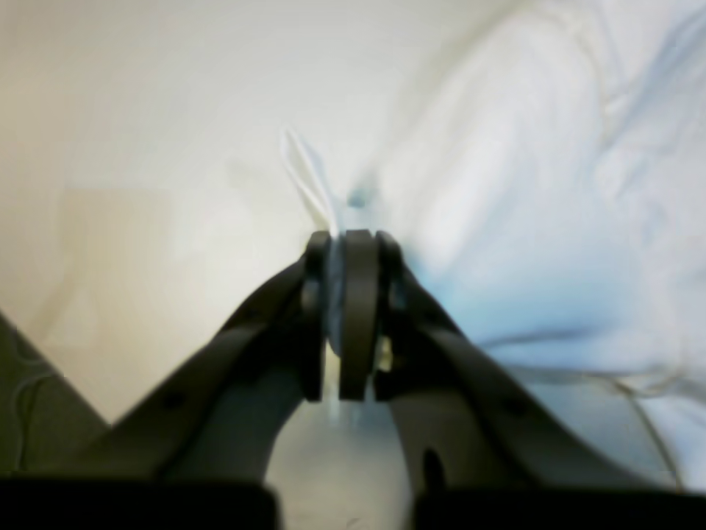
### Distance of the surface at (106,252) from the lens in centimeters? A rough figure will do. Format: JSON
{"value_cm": 18}

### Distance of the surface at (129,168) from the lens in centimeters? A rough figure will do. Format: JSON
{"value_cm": 18}

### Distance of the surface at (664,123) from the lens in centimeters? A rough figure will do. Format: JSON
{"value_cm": 15}

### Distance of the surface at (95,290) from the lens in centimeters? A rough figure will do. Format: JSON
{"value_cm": 18}

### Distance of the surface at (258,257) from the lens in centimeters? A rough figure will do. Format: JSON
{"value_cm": 17}

